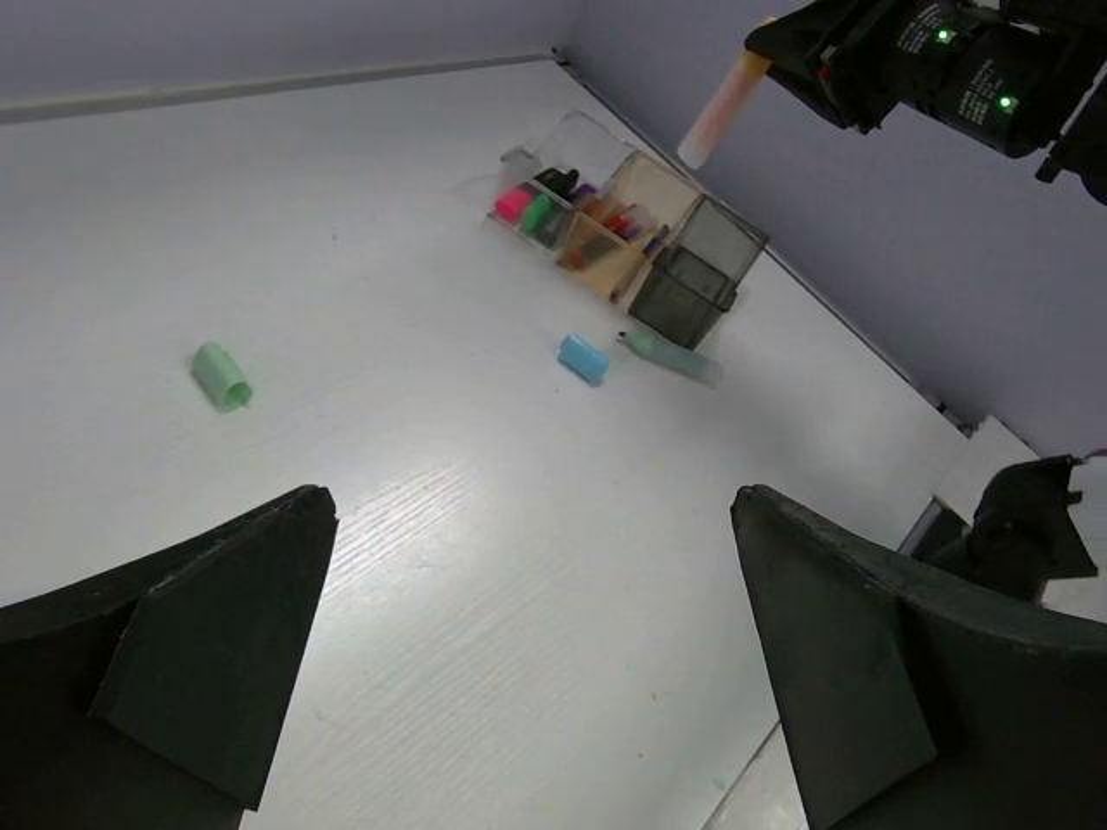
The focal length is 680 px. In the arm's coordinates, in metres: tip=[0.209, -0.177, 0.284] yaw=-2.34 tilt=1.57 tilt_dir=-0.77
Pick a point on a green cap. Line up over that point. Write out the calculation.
Green cap: at (217, 372)
Spot straight below the gripper: (373, 766)
Offset right in the image ≈ -0.137 m
Offset up in the image ≈ 0.214 m
Image right, in the arm's axes = (cos(yaw), sin(yaw)) = (cos(-2.34), sin(-2.34)) = (-0.696, -0.718)
Image up, in the arm's axes = (-sin(yaw), cos(yaw)) = (0.718, -0.696)
Move = offset right × image right + offset up × image up = -0.137 × (-0.696, -0.718) + 0.214 × (0.718, -0.696) = (0.249, -0.051) m
Target = tip + move = (0.209, -0.177) + (0.249, -0.051) = (0.458, -0.228) m
Length of the move = √(0.249² + (-0.051)²) = 0.254 m
Lined up to begin with (within 0.02 m)? 0.254 ≥ 0.02, so no
